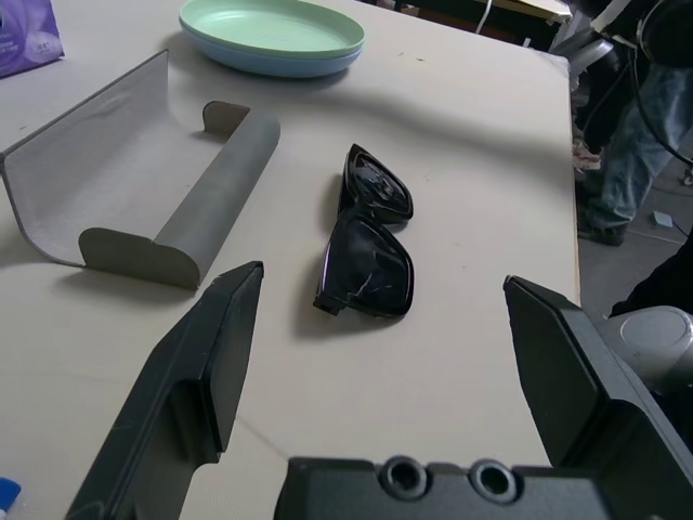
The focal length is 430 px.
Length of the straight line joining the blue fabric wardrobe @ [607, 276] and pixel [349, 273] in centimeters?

Not in the image.

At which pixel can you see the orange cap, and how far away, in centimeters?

Not visible.

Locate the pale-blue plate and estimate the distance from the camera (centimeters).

[271, 60], 40.2 cm

